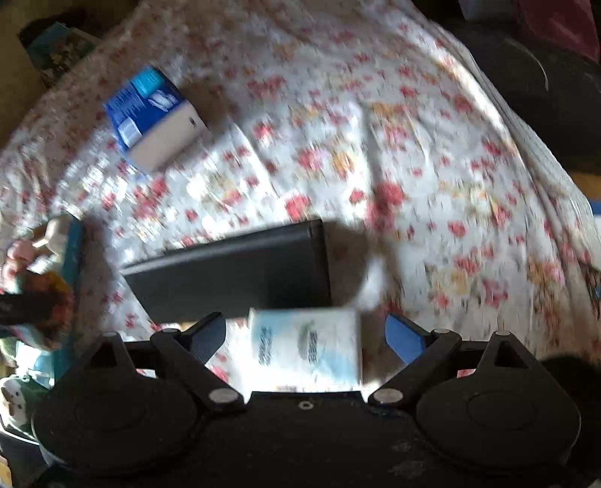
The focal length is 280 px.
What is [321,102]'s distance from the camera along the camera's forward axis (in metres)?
0.29

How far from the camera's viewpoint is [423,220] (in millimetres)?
210

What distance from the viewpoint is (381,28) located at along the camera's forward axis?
404 mm

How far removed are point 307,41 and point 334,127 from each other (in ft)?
0.79

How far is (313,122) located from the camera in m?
0.28

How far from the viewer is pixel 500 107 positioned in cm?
38.3

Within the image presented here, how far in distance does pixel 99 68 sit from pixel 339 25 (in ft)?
1.64

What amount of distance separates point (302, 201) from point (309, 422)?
0.679 ft

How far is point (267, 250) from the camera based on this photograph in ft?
0.57

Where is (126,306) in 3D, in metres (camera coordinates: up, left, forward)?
(-0.059, 0.183, 0.236)

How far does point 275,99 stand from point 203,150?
107mm

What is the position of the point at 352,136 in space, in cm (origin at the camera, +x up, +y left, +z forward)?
(10.9, -4.3, 25.7)

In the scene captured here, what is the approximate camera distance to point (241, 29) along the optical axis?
43.1 centimetres

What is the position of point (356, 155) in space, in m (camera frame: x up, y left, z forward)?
(0.085, -0.045, 0.246)

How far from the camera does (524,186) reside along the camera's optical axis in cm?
21.7

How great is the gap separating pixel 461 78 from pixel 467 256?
30.8 centimetres

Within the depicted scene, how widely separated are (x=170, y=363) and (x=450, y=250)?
198mm

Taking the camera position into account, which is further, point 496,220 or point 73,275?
point 73,275

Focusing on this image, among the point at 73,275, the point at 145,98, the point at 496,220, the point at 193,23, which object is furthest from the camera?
the point at 193,23

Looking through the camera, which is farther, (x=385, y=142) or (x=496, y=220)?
(x=385, y=142)

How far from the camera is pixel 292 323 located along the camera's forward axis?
171 mm

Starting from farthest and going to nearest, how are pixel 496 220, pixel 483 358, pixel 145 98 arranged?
pixel 145 98, pixel 496 220, pixel 483 358

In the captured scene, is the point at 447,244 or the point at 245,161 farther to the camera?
the point at 245,161
